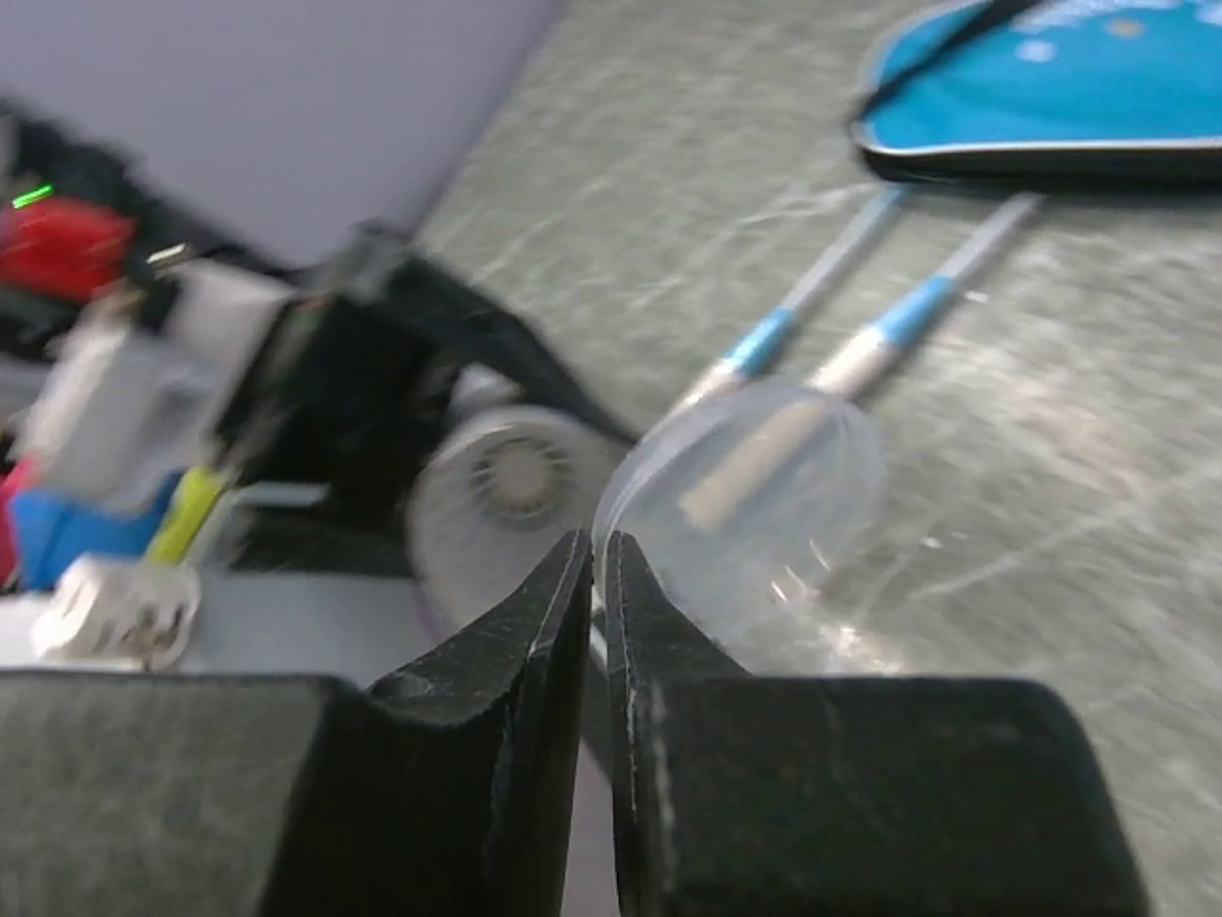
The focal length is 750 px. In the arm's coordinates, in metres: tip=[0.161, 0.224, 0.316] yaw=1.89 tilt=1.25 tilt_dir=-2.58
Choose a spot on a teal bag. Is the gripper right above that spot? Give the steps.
Teal bag: pixel (1012, 94)
Spot straight below the gripper: (737, 578)
Offset right in the image: about 0.062 m
Offset up in the image: about 0.273 m
Image right, in the arm's axes = (cos(yaw), sin(yaw)) = (cos(1.89), sin(1.89)) = (-0.314, 0.949)
Image up, in the arm's axes = (-sin(yaw), cos(yaw)) = (-0.949, -0.314)
Move = offset right * image right + offset up * image up = 0.062 * (-0.314, 0.949) + 0.273 * (-0.949, -0.314) = (-0.279, -0.027) m
New position = tip + move = (0.161, 0.224) + (-0.279, -0.027) = (-0.118, 0.197) m
Length of the move = sqrt((-0.279)^2 + (-0.027)^2) = 0.280 m
Lined up (within 0.02 m)? 0.280 >= 0.02, so no
